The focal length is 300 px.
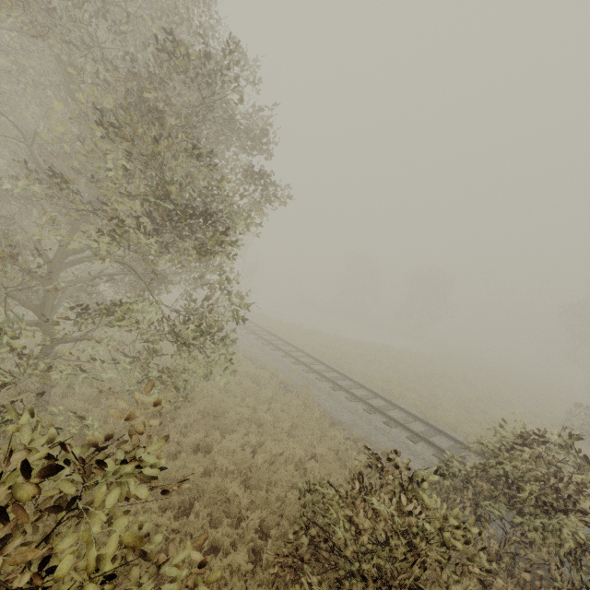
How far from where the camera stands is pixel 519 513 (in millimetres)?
6043

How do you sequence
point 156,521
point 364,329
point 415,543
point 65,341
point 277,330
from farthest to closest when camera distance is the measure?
point 364,329 > point 277,330 > point 65,341 > point 156,521 > point 415,543

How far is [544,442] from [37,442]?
8.47m

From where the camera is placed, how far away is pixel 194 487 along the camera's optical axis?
20.7ft

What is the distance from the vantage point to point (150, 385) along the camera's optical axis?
342cm

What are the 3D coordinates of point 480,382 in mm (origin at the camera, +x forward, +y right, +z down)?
(25328, 15949, 7480)

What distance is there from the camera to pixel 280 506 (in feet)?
23.2

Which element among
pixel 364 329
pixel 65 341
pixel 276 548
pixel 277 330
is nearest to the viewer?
pixel 276 548

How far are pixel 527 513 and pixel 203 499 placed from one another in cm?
646

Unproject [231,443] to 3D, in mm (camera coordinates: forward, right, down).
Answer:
(8539, -1828, 4310)

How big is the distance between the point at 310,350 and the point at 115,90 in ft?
59.2

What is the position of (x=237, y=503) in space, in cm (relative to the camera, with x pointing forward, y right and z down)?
(645, -126, 457)

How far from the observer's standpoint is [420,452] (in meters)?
10.1

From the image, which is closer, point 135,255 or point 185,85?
point 185,85

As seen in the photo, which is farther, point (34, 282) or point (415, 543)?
point (34, 282)

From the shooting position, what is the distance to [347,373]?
17.3 m

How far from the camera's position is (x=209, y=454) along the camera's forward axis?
299 inches

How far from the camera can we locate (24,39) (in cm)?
630

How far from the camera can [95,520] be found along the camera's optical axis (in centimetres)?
223

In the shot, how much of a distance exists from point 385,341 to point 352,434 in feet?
92.8

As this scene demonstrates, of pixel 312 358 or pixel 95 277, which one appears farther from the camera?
pixel 312 358
